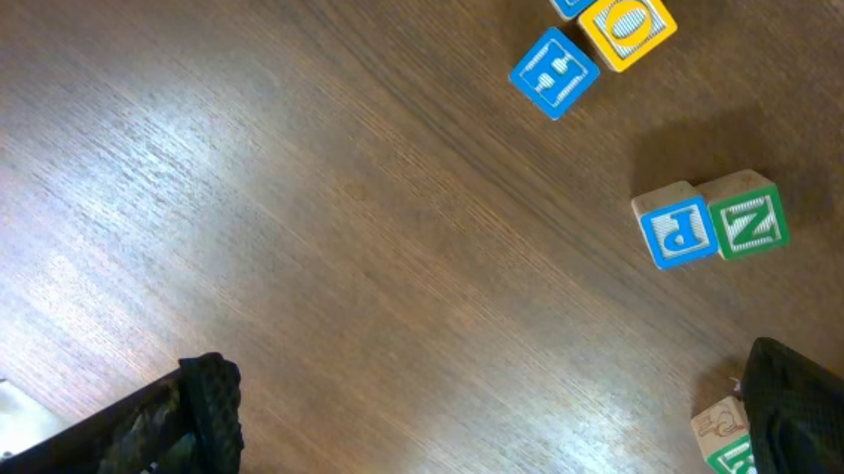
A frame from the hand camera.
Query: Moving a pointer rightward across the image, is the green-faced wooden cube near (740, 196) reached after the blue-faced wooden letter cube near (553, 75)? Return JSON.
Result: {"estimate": "yes"}
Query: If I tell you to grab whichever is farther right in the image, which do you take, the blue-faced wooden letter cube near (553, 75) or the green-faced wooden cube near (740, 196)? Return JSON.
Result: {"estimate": "the green-faced wooden cube"}
